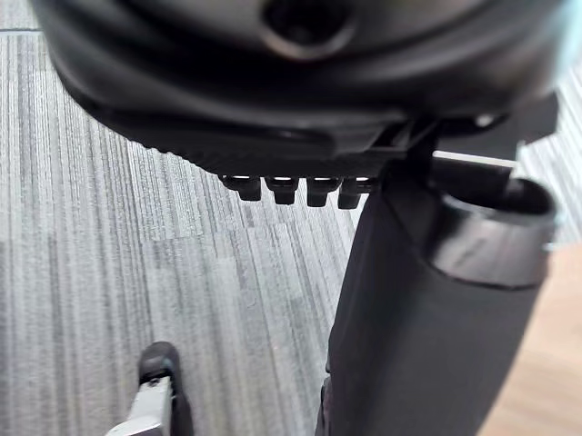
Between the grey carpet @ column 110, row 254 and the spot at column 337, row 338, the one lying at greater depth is the grey carpet @ column 110, row 254.
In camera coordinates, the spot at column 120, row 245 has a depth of 18.2 inches.
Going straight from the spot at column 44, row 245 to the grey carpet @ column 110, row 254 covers 3.8 inches.
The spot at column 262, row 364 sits 18.5 inches from the camera.
